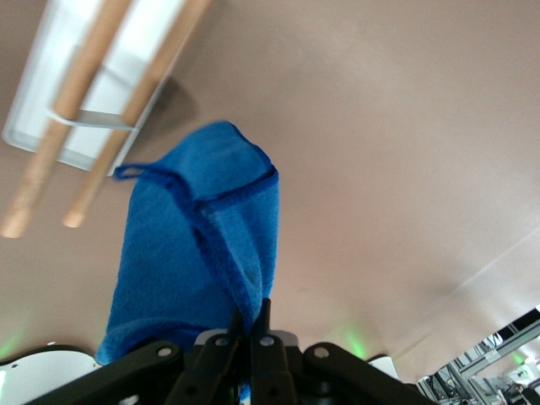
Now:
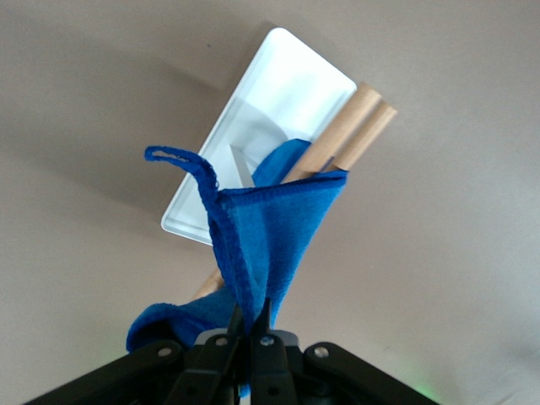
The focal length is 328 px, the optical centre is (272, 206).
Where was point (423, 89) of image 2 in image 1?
out of view
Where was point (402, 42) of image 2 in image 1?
out of view
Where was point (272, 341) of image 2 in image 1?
on the gripper
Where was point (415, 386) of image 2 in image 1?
[335, 328]
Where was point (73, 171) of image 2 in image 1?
out of view
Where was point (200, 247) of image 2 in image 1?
[64, 172]
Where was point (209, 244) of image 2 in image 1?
[73, 168]
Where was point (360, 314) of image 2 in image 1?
hidden
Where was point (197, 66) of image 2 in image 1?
out of view
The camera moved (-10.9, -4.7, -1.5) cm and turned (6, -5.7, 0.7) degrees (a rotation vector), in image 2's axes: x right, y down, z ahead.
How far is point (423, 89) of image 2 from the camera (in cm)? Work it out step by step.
Match in image 1: out of view, so can't triangulate
Estimated depth ≈ 36.0 cm
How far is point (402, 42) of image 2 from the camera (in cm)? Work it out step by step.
Match in image 1: out of view, so can't triangulate
Estimated depth ≈ 32.4 cm
